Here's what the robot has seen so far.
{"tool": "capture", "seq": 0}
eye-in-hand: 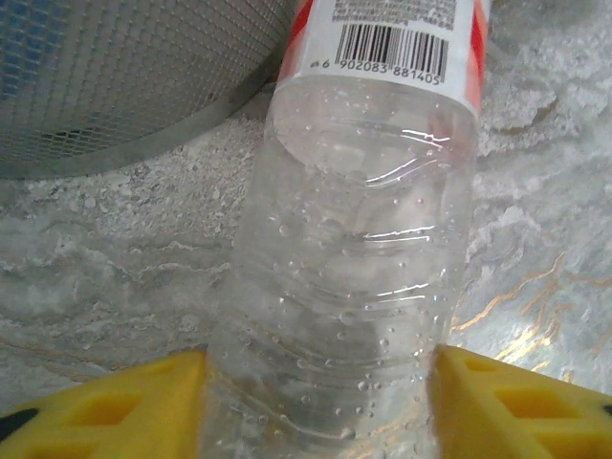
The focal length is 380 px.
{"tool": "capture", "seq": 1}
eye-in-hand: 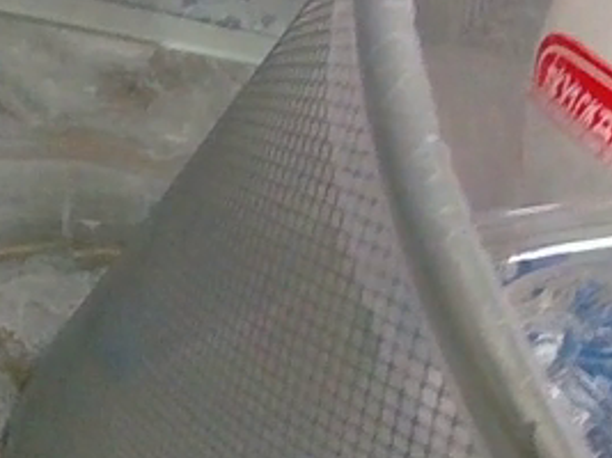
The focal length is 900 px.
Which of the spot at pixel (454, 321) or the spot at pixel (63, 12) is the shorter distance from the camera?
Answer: the spot at pixel (454, 321)
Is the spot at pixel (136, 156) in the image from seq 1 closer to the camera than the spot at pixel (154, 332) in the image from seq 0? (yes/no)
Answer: no
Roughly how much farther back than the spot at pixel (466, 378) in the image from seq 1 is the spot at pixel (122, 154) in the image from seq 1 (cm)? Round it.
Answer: around 32 cm
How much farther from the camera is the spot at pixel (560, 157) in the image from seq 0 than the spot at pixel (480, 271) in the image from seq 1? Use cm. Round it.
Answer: 5 cm
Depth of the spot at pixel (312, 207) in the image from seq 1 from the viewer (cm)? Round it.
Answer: around 15 cm
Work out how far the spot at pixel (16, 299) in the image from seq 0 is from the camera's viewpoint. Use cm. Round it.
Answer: around 13 cm
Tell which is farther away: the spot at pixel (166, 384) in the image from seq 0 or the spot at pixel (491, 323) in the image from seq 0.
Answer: the spot at pixel (491, 323) in the image from seq 0
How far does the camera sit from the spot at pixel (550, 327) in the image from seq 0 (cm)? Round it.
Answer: around 15 cm
